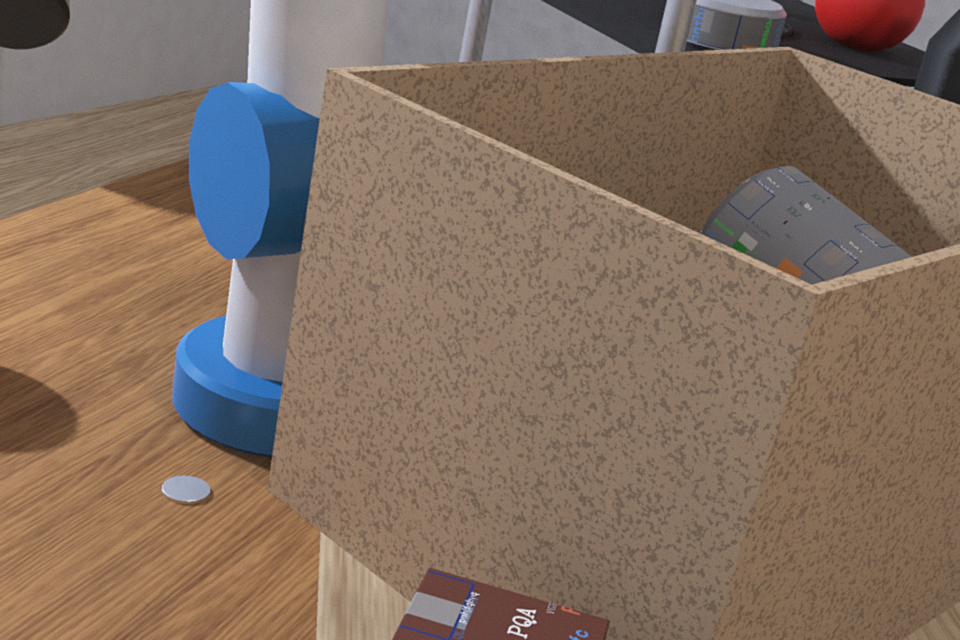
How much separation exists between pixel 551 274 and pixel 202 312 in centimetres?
39.6

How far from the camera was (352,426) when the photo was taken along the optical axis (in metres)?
0.644

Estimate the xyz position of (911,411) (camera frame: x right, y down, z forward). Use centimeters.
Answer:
(17.6, 3.7, 56.4)

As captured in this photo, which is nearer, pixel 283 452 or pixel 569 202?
pixel 569 202

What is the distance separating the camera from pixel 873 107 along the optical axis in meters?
0.839

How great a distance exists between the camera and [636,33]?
981mm

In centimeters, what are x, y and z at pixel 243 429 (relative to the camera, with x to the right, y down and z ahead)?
(-12.4, 5.7, 72.0)

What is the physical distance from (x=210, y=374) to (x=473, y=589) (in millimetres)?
265

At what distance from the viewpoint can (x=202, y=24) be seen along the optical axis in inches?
168.49

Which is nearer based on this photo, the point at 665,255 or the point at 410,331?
the point at 665,255

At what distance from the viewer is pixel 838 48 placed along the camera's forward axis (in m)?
1.078

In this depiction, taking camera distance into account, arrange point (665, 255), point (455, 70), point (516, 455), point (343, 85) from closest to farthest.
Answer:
point (665, 255) < point (516, 455) < point (343, 85) < point (455, 70)

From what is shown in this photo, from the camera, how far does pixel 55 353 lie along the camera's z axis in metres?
0.793

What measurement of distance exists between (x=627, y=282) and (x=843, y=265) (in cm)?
17.3

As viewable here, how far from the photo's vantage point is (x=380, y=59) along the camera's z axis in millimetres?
702

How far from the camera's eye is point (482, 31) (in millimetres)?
1157

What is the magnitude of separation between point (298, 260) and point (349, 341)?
0.089 metres
